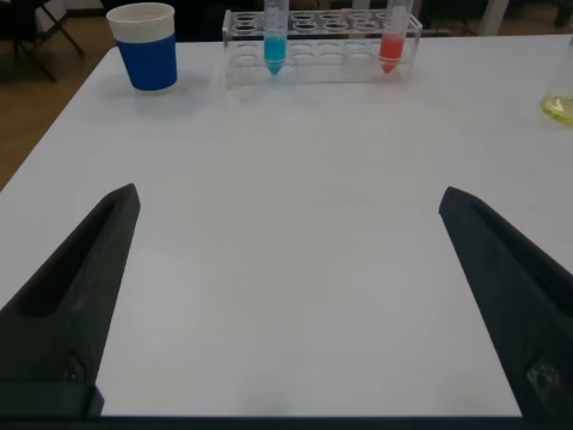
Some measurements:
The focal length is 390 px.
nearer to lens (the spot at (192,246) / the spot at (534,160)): The spot at (192,246).
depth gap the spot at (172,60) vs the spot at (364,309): 20.0 cm.
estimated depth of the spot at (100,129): 41.5 cm.
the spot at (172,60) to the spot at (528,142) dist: 41.0 cm.
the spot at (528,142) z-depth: 41.5 cm.
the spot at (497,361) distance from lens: 24.1 cm.
